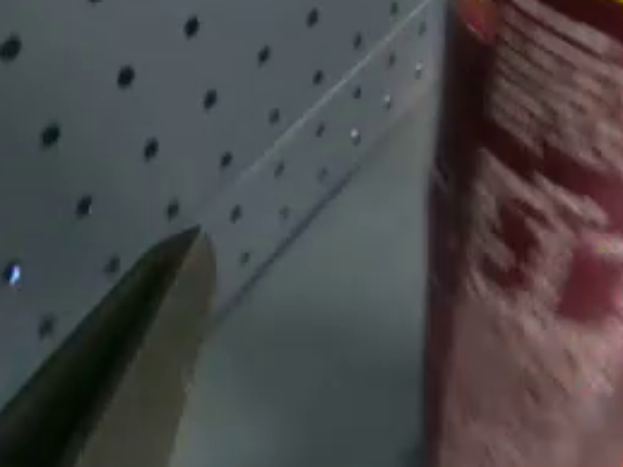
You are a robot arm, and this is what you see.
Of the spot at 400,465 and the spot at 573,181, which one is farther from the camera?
The spot at 400,465.

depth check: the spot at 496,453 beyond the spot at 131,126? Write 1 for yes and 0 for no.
0

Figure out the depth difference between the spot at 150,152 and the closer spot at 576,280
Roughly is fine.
~13 centimetres.

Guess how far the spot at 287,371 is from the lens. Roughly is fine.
~28 centimetres.

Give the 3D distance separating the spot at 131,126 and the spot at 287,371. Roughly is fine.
~10 centimetres.

